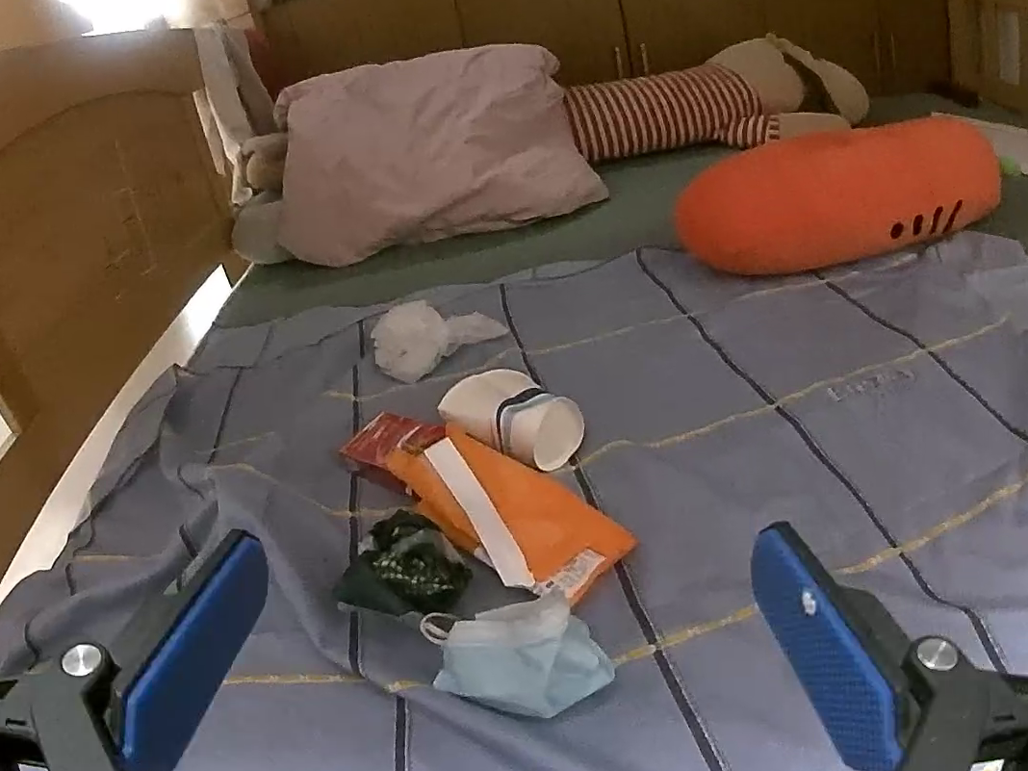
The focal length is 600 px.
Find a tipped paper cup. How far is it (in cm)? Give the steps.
Location: (519, 416)
Endpoints: (456, 384), (580, 447)
Size in pixels = sqrt((580 - 456)**2 + (447 - 384)**2) = 139 px
Real size ~ 10.1 cm
Distance = focal length * real size / size in pixels = 600 * 10.1 / 139 = 43.6 cm
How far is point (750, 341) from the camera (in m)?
0.49
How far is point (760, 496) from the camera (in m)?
0.35
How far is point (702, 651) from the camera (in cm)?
27.4
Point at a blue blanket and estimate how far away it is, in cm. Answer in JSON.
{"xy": [860, 474], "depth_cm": 34.3}
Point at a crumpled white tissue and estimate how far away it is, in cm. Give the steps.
Location: (416, 335)
Endpoints: (416, 300), (446, 357)
Size in pixels = sqrt((446 - 416)**2 + (357 - 300)**2) = 64 px
Real size ~ 5.9 cm
Distance = focal length * real size / size in pixels = 600 * 5.9 / 64 = 55.3 cm
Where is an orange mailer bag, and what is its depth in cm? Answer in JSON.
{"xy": [524, 519], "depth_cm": 34.5}
